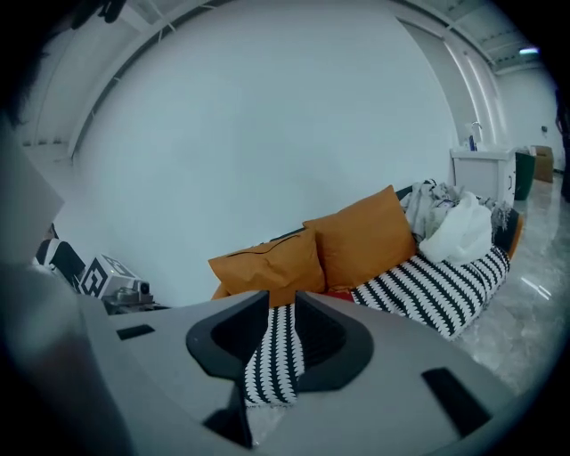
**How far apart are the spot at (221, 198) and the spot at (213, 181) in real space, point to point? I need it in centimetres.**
Approx. 9.6 cm.

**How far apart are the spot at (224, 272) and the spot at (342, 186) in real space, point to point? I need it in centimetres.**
Approx. 70.3 cm.

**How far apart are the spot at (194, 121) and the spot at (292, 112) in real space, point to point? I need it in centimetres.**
Approx. 50.7 cm.

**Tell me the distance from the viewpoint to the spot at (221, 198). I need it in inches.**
Approx. 24.9 in.

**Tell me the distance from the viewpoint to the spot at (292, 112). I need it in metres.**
Approx. 0.532 m.

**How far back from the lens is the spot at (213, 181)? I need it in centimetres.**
Approx. 60.8 cm.

